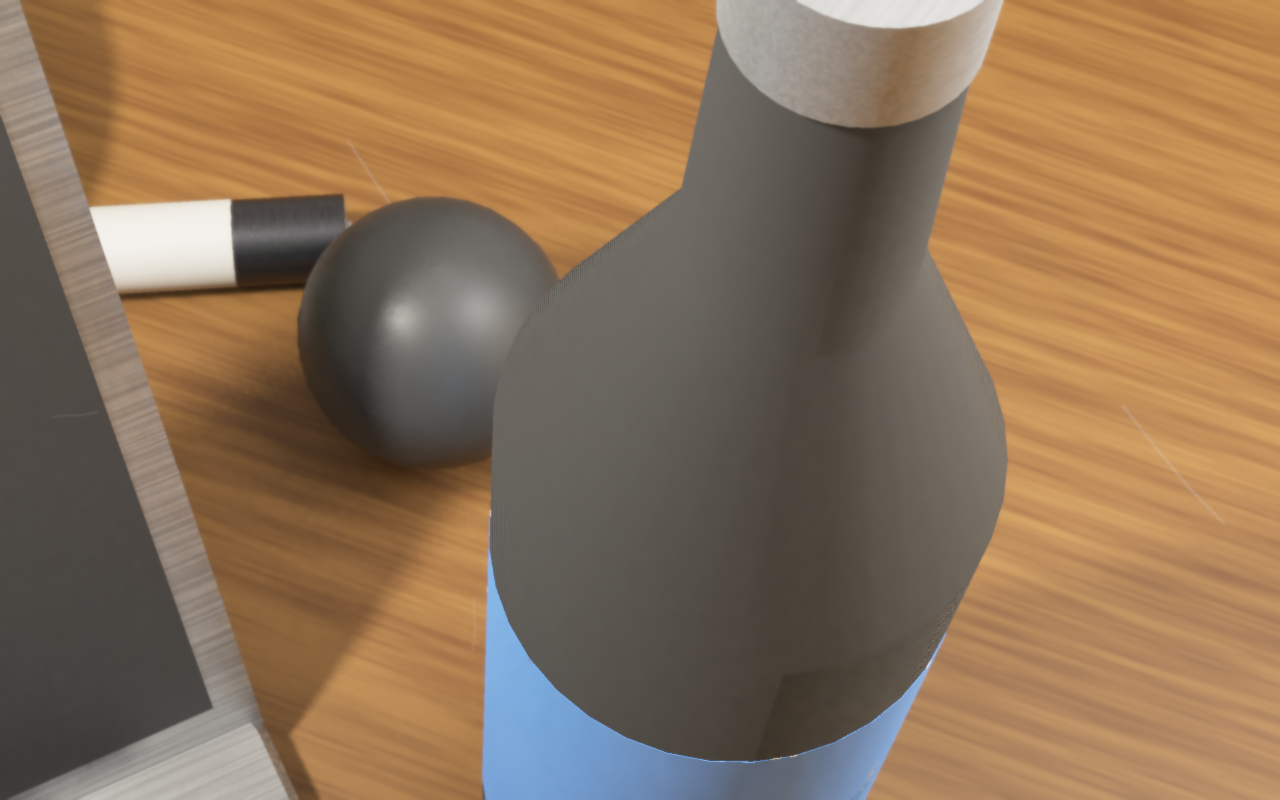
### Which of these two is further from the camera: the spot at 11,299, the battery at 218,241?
battery at 218,241

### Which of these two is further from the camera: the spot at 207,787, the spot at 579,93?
spot at 579,93

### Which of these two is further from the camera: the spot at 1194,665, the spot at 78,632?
spot at 1194,665

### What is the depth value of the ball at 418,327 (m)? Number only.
0.484

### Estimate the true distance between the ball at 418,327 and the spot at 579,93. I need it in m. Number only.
0.126

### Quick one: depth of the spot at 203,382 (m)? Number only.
0.540

